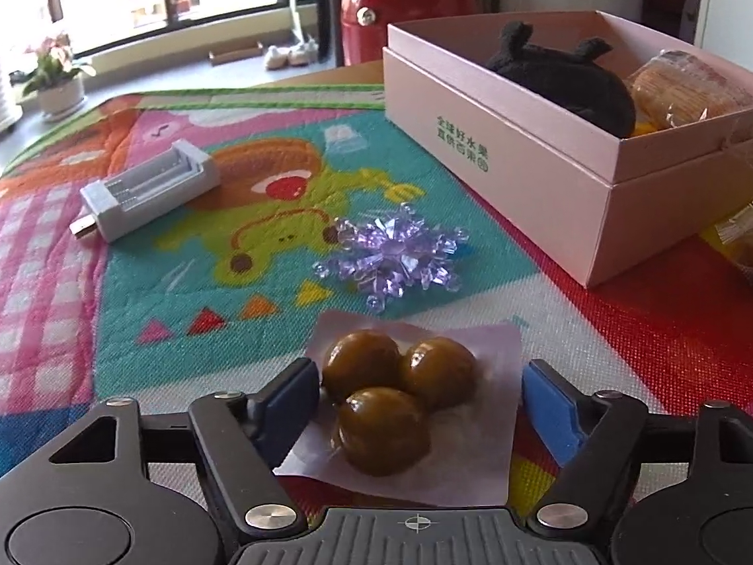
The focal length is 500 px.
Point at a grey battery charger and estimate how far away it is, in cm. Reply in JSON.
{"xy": [151, 191], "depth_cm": 24.7}
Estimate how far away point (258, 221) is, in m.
0.24
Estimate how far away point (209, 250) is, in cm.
22.1
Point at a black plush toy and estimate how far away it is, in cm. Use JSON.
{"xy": [560, 82], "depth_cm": 22.4}
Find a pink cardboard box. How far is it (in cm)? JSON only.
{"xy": [554, 161], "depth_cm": 18.9}
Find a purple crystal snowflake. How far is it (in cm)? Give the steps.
Pixel: (392, 257)
Endpoints: (315, 275), (466, 242)
Span in the image = √((466 − 315)² + (275 − 242)²) = 155 px
Actual span ≈ 6.9 cm
Depth = focal length × actual span ÷ span in the image = 500 × 6.9 ÷ 155 = 22.3 cm
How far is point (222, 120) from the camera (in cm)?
33.9
